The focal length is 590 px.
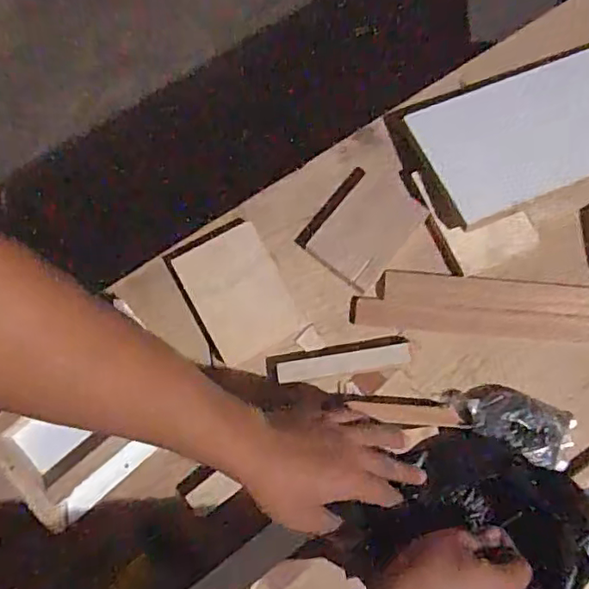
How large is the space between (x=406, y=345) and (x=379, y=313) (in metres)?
0.046

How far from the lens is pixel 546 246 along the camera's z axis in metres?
0.592

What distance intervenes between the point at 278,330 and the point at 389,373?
0.400 ft

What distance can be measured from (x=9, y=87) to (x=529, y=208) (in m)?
0.473

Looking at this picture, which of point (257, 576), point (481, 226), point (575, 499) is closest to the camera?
point (575, 499)

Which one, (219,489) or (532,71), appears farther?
(532,71)

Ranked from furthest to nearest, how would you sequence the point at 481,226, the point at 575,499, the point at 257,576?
the point at 481,226
the point at 257,576
the point at 575,499

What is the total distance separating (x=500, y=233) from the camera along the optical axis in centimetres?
59.1

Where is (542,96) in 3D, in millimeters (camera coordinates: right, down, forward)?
(266, -213, 620)

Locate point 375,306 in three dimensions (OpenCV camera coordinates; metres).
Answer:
(0.085, 0.013, 0.608)

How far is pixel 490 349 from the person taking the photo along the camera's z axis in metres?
0.586

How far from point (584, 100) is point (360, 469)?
1.484ft

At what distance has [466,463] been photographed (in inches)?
21.02

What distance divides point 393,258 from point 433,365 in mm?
118

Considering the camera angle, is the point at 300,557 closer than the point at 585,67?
Yes

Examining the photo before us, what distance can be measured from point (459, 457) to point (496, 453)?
0.035 m

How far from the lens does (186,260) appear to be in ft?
2.025

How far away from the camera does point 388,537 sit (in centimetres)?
48.2

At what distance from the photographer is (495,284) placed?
59.3 centimetres

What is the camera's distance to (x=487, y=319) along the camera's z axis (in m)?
0.590

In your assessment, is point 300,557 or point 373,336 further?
point 373,336

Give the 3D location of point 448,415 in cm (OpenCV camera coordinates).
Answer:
(14.9, 11.7, 55.7)

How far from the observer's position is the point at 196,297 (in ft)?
2.012
